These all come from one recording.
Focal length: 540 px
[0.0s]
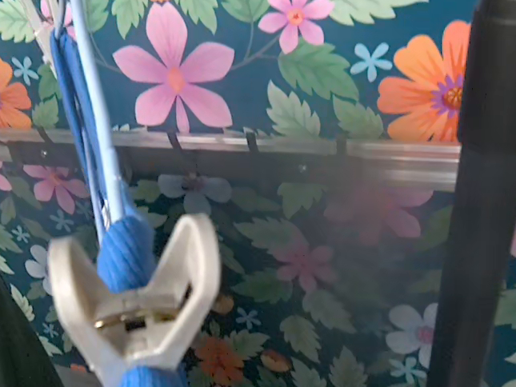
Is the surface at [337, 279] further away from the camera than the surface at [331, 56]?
yep

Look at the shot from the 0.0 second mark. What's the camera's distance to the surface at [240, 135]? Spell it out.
five hundred forty-seven millimetres

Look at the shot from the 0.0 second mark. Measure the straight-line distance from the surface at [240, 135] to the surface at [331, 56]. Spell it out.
one hundred fourteen millimetres

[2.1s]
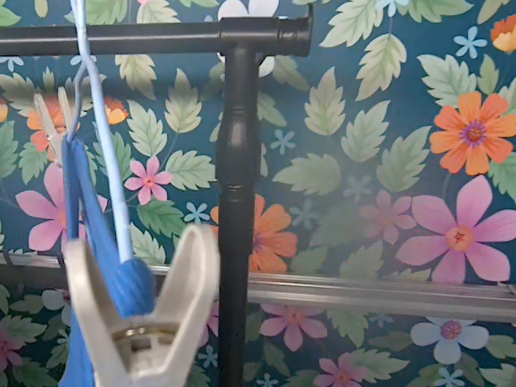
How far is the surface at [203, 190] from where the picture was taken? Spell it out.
six hundred sixty-five millimetres

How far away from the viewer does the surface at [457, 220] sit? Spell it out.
six hundred sixty millimetres

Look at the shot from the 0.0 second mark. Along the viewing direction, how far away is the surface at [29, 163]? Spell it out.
five hundred ninety millimetres

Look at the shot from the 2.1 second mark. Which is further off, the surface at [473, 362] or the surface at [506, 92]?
the surface at [473, 362]

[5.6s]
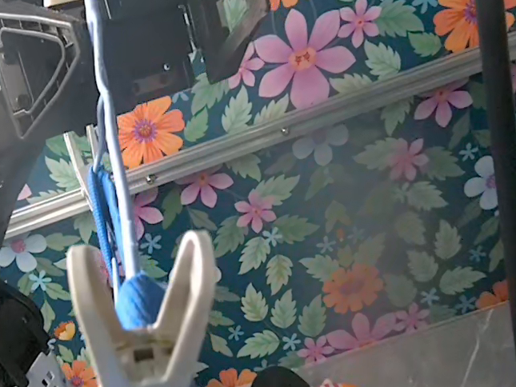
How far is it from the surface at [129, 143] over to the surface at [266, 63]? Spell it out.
two hundred twenty-eight millimetres

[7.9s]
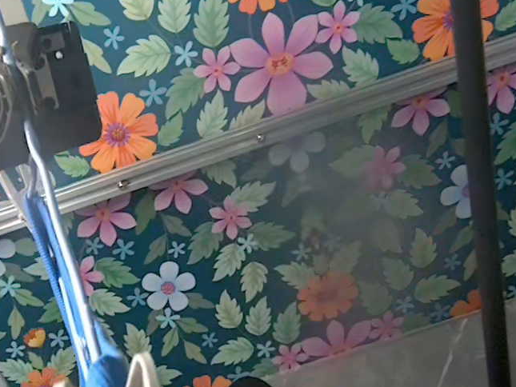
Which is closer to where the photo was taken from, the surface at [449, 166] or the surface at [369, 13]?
the surface at [369, 13]

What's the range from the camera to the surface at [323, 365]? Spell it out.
nine hundred forty-eight millimetres

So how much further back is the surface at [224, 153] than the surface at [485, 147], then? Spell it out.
two hundred sixty-three millimetres

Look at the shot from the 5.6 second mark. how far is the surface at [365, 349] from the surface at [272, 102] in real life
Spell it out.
four hundred twenty-four millimetres

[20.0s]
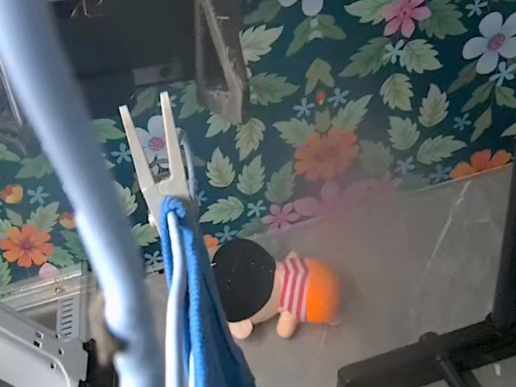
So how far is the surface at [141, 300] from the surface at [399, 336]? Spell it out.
seven hundred eight millimetres

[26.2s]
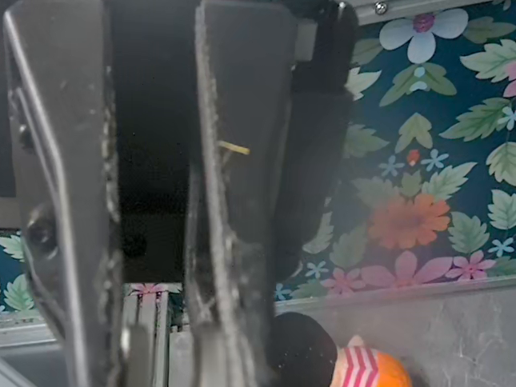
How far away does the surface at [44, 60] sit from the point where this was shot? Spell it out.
ninety-four millimetres

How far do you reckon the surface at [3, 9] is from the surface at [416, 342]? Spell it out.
seven hundred fifteen millimetres

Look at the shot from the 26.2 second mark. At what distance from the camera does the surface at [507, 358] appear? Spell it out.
seven hundred fifteen millimetres

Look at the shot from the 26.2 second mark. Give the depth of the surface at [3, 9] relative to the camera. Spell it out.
one hundred one millimetres

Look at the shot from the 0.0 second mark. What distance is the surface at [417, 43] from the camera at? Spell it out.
four hundred sixty-four millimetres

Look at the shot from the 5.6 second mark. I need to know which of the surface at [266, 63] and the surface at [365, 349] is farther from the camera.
the surface at [365, 349]

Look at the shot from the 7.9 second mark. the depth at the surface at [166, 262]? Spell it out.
eight hundred seventy millimetres

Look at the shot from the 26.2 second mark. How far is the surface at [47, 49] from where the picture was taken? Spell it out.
ninety-six millimetres

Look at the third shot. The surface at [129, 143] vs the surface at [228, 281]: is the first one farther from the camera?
nope

